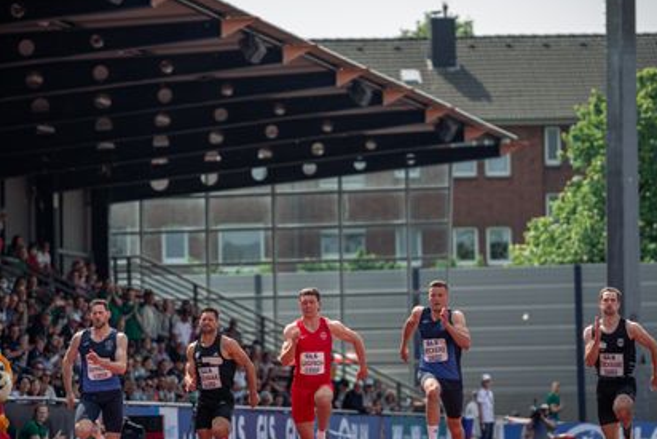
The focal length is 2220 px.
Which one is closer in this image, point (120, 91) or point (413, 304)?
point (120, 91)

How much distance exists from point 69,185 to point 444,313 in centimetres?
2700

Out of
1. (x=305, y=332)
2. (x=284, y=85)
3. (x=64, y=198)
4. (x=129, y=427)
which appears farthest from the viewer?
(x=64, y=198)

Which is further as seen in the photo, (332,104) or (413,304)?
(413,304)

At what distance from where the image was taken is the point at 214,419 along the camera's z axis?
25226 mm

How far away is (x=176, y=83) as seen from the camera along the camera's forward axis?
41.8 m

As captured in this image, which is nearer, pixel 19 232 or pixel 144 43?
pixel 144 43

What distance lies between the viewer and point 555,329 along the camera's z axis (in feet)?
191

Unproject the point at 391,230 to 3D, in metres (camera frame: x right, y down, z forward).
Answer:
(1.67, 0.30, 59.03)

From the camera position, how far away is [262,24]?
1424 inches

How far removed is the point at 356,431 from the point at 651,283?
17.5 metres

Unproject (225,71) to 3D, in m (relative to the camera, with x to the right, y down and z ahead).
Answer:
(-1.79, -2.58, 38.63)

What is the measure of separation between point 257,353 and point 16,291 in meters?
10.9

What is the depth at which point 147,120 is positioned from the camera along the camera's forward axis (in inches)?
1754

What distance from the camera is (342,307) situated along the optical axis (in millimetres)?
56433

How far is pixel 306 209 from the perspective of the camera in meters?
56.8

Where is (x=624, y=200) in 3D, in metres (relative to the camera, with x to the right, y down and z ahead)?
(5.18, -0.34, 38.95)

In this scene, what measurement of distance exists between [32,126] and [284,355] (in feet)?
64.2

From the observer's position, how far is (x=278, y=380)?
47427mm

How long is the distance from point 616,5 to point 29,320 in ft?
37.8

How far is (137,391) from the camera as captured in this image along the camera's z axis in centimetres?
3927

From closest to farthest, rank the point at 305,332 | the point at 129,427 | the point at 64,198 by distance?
the point at 305,332 → the point at 129,427 → the point at 64,198

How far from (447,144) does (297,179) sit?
5146 millimetres
